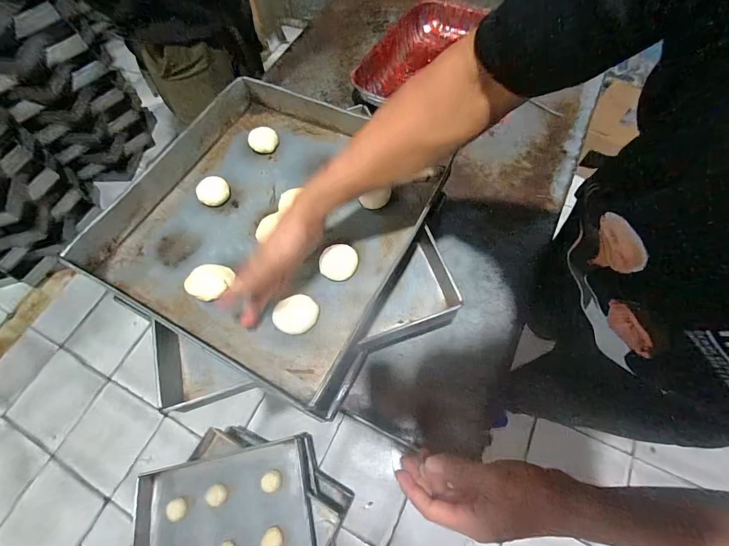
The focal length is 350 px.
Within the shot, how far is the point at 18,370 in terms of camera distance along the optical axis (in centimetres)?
139.9

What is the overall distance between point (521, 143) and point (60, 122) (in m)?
1.955

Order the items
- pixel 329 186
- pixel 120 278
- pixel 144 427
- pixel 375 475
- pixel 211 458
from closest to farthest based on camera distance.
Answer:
pixel 329 186 → pixel 120 278 → pixel 211 458 → pixel 375 475 → pixel 144 427

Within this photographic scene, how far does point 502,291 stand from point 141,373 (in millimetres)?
1328

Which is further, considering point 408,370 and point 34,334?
point 34,334

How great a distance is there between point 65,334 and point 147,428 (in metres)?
0.561

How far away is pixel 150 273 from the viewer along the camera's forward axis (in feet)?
1.839

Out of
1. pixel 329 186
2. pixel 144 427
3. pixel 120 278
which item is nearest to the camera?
pixel 329 186

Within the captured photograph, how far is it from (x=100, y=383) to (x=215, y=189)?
125.3 centimetres

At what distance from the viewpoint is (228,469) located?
39.60 inches

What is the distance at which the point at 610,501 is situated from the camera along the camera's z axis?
297 mm

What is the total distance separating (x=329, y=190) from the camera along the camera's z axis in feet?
1.309

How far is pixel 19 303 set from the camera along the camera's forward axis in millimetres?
1509

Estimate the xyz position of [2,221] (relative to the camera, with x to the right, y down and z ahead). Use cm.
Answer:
(-138.2, -19.8, 133.1)

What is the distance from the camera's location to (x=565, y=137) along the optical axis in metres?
0.776

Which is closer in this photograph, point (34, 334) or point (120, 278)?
point (120, 278)

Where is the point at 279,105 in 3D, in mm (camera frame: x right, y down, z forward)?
(-169, -332, 690)

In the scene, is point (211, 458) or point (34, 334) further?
point (34, 334)

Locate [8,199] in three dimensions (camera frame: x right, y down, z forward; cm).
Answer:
(-139.1, -28.9, 136.1)

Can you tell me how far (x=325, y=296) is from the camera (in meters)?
0.512

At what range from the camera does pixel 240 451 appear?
1032 millimetres

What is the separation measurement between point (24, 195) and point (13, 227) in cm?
15.7

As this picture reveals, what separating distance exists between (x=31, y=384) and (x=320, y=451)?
116.0cm
